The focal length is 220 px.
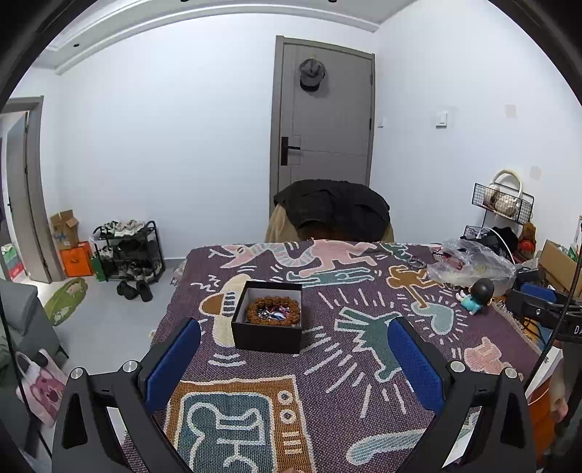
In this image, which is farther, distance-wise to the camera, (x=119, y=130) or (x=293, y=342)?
(x=119, y=130)

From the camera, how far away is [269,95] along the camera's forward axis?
56.31 inches

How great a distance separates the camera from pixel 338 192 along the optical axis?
891mm

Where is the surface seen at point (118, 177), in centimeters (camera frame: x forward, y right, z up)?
(143.0, -151.8, 65.8)

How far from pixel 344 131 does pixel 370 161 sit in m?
0.360

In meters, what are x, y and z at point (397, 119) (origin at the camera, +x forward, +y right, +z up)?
(1.316, 0.778, 0.993)

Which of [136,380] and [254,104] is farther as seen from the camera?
[254,104]

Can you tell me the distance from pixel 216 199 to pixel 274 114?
84.3 cm

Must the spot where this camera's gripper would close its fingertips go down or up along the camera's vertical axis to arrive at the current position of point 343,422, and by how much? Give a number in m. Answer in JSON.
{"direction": "down", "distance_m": 0.180}

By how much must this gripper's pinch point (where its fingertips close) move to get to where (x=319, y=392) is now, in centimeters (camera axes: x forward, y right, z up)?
(13.2, 3.6, -15.6)

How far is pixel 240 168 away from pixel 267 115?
0.485 m

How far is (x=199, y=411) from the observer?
0.216m

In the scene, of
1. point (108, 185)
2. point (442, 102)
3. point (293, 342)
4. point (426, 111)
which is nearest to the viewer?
point (293, 342)

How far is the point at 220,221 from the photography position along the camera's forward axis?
5.967ft

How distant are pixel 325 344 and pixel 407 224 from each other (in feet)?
4.398

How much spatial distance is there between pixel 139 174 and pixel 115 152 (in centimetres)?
34.4

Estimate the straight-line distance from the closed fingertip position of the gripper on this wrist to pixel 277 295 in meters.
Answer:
0.287

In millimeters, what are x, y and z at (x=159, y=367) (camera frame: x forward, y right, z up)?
(67, -52, -44)

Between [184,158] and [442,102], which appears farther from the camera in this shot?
[184,158]

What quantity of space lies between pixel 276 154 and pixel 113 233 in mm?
1512

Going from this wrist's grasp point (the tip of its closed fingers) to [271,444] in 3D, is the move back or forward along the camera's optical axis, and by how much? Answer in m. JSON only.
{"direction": "forward", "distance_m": 0.060}

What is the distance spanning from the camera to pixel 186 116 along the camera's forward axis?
1372mm

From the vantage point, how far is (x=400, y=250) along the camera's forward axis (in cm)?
67.3

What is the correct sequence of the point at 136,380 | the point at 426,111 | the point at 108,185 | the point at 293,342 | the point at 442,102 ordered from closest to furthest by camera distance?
the point at 136,380
the point at 293,342
the point at 442,102
the point at 426,111
the point at 108,185

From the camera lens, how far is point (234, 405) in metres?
0.235

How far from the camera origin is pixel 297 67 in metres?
1.335

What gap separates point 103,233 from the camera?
54.79 inches
